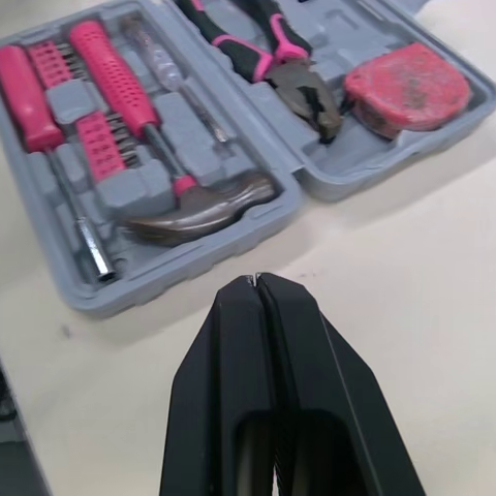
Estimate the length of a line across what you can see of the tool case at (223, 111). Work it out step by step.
Real span ≈ 25.0 cm
Opposite edges: (20, 192), (426, 31)
Apparent span = √((426 − 20)² + (192 − 31)²) = 437 px
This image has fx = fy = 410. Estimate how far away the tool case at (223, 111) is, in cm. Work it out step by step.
Distance from the camera = focal length × real span ÷ apparent span = 410 × 25.0 ÷ 437 = 23.5 cm
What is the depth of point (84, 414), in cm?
16.9
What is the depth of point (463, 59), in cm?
22.6
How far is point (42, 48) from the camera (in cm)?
25.6
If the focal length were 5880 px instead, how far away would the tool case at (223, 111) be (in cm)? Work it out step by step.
Distance from the camera = focal length × real span ÷ apparent span = 5880 × 25.0 ÷ 437 = 336.4 cm
